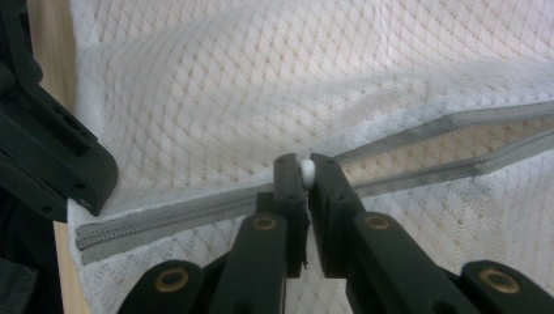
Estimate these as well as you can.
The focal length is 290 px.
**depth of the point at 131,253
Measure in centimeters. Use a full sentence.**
The photo places the point at 131,253 at a depth of 8.9 cm.

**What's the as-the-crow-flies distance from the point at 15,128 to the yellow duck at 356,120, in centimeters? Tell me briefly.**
I can't find the yellow duck in this picture.

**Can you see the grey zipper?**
yes

